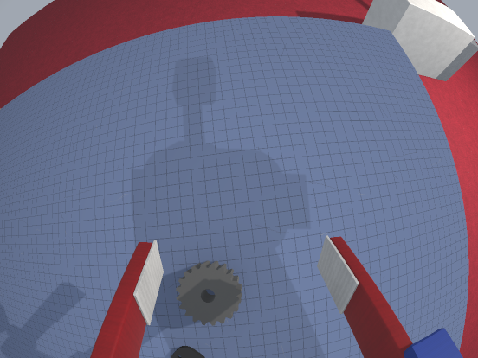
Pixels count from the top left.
vertical error from the tool axis to the spot at pixel [247, 284], wrist view - Down by 5 centimetres
gripper centering move for the gear located at [203, 301] - Left by 2 centimetres; down by 5 centimetres
fingertips to the spot at pixel [91, 282] - Left by 13 centimetres; down by 7 centimetres; forward by 4 centimetres
wrist-cam gripper alignment to the spot at pixel [291, 56] - Right by 6 centimetres; up by 12 centimetres
gripper approach offset of the gear located at [203, 301] - 1 centimetre
the spot at pixel [247, 284] depth along approach from the fingertips - 3 centimetres
the spot at pixel [291, 56] depth along approach from the fingertips - 15 centimetres
